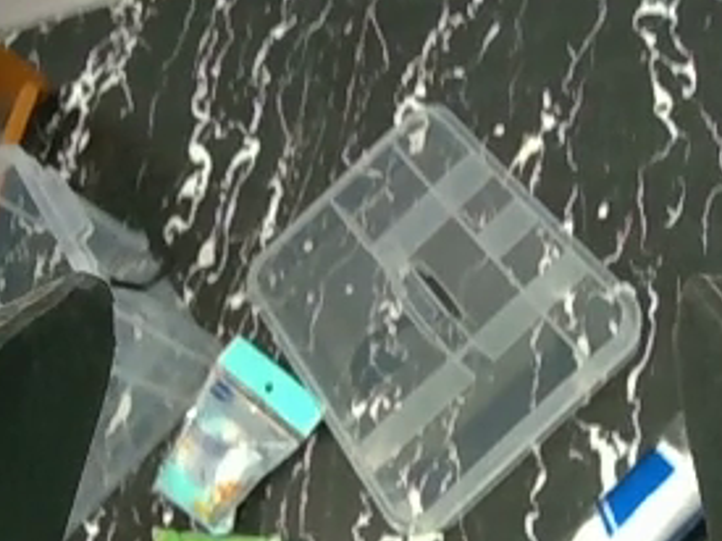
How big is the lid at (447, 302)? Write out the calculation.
True size: about 16.1 cm
Endpoints: (327, 418), (543, 211)
Size in pixels = sqrt((543 - 327)^2 + (418 - 211)^2) = 299 px
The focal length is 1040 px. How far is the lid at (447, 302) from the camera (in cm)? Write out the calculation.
Depth = focal length * true size / size in pixels = 1040 * 16.1 / 299 = 56.0 cm
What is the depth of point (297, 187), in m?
0.655
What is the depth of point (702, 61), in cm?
55.8
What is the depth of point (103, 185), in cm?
75.1
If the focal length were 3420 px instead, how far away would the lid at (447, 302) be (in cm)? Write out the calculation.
Depth = focal length * true size / size in pixels = 3420 * 16.1 / 299 = 184.2 cm
